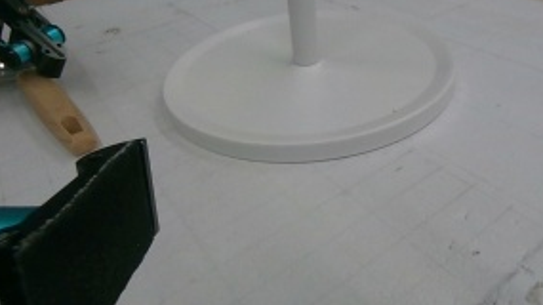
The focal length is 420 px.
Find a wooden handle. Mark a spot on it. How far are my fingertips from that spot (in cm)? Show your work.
Where the fingertips would meet: at (338, 161), depth ≈ 11.2 cm
Wooden handle: at (61, 115), depth ≈ 26.2 cm
Ahead = object depth − fingertip depth = 26.2 − 11.2 = 15.0 cm
Right of the fingertips ≈ -16.4 cm
Down from the fingertips ≈ -2.0 cm
Straight-line distance = √(ahead² + right² + down²) = √(15.0² + (-16.4)² + (-2.0)²) = 22.3 cm
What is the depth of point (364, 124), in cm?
23.0
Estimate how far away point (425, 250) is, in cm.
16.9
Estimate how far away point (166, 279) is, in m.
0.170
